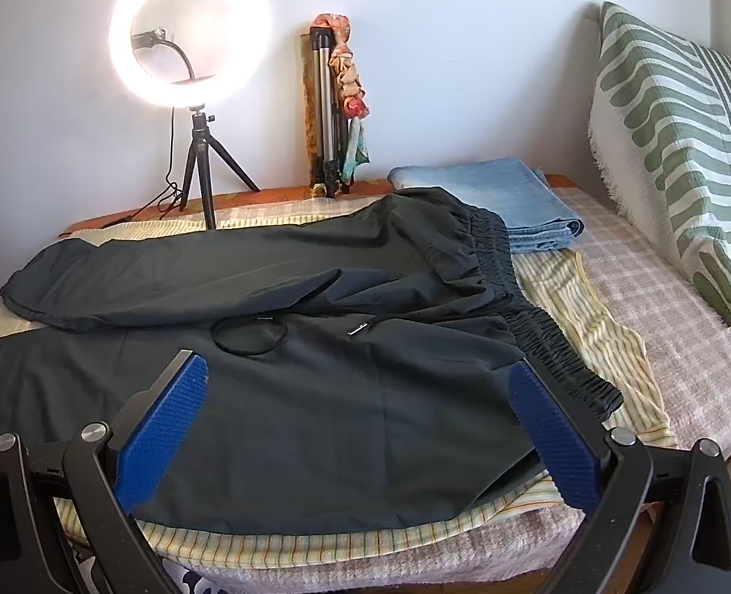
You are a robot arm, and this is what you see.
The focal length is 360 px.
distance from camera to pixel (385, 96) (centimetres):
58.8
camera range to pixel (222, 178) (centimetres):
65.7
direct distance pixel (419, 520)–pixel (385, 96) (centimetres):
63.5
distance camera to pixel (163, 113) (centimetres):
55.2
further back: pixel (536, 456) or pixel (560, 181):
pixel (560, 181)
